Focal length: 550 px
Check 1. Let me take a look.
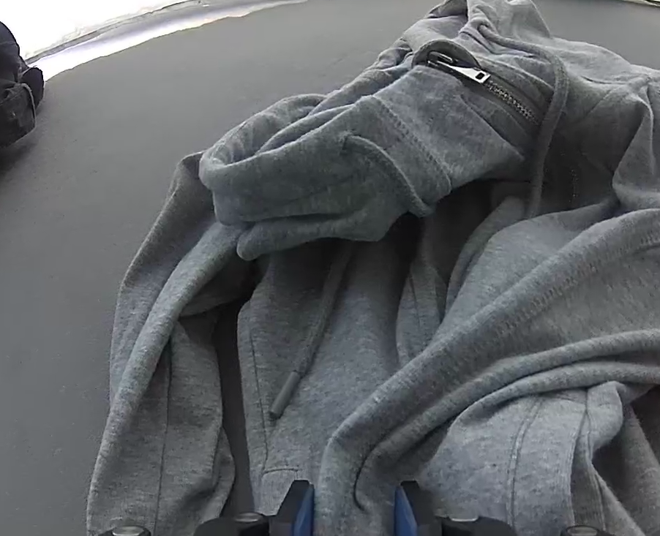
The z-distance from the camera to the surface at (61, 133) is 44.6 cm.
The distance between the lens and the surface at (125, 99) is 45.7 cm.
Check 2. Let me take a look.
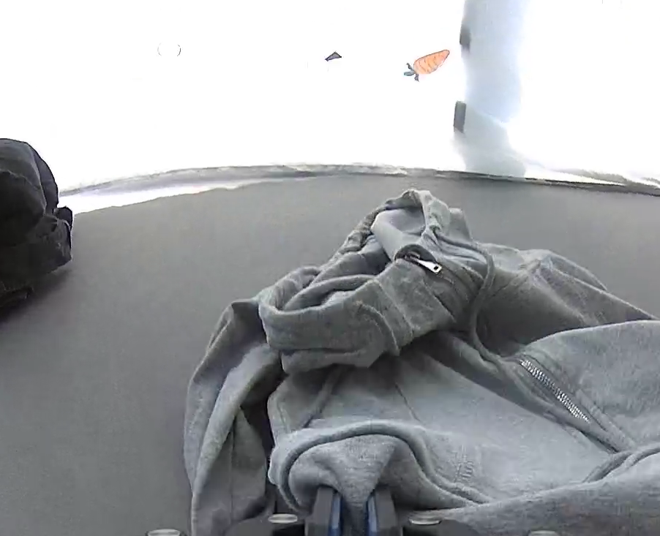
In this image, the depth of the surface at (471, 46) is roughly 63.7 cm.
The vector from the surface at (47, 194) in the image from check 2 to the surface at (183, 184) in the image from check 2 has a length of 24.5 cm.
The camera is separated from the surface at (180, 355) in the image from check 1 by 22.2 cm.
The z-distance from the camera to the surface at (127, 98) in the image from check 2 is 68.5 cm.
